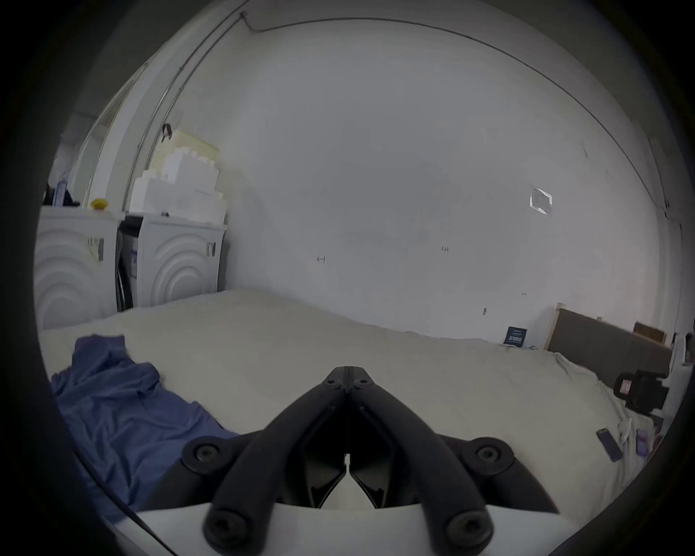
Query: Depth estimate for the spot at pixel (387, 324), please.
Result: Approximately 1091 mm.
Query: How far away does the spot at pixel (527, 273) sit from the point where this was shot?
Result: Approximately 957 mm.
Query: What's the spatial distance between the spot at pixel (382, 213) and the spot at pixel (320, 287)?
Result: Approximately 519 mm.
